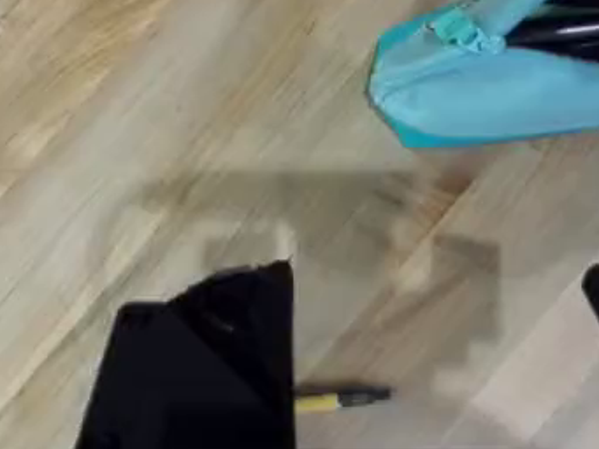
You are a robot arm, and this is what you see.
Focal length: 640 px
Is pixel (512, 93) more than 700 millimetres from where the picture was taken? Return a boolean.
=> false
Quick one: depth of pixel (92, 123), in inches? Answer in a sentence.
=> Pixel (92, 123) lies at roughly 16.5 inches from the camera.
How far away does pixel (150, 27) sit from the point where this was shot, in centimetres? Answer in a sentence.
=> Seen from the camera, pixel (150, 27) lies at a depth of 42.1 centimetres.
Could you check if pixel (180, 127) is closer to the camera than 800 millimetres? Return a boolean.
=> true
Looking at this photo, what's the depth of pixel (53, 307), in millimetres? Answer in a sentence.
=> The depth of pixel (53, 307) is 417 millimetres.
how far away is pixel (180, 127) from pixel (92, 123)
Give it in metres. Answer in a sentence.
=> The segment joining pixel (92, 123) and pixel (180, 127) has a length of 0.058 metres.
